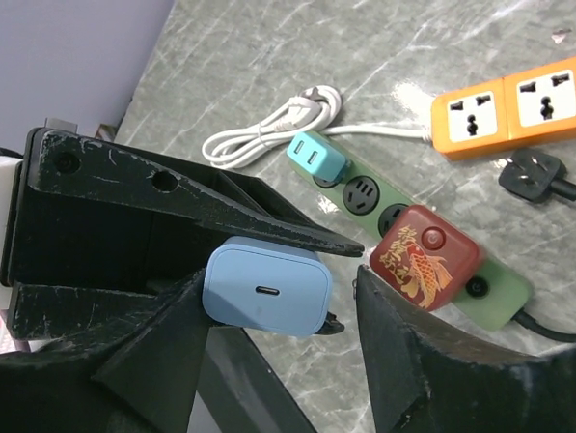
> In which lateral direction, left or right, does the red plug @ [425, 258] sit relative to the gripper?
From what I can see, right.
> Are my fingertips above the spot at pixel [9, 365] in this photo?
Yes.
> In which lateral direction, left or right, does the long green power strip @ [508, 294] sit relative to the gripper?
From what I can see, right.
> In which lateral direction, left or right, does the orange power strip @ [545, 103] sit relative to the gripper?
From what I can see, right.
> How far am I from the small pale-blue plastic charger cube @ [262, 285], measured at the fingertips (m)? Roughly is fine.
The gap is 0.02 m.
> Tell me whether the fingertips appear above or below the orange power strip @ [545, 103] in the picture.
The fingertips appear below the orange power strip @ [545, 103] in the picture.
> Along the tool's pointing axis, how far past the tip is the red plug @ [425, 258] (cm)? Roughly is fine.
6 cm more.
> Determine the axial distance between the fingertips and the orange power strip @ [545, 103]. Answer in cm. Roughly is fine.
Around 16 cm to go.
